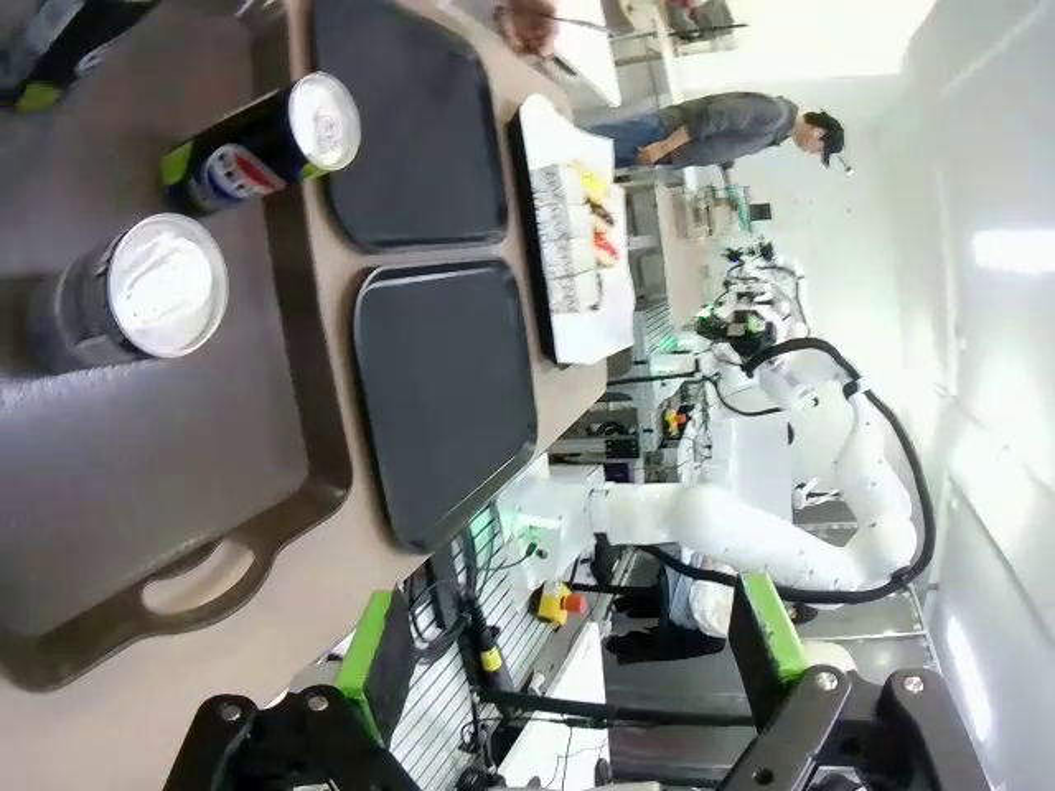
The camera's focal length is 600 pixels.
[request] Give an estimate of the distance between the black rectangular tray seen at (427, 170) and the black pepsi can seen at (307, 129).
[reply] 33.9 cm.
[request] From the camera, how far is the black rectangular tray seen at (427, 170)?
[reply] 57.5 cm.
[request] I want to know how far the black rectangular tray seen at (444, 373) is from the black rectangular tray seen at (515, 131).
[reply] 39.1 cm.
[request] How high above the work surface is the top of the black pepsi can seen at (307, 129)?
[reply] 12.0 cm.
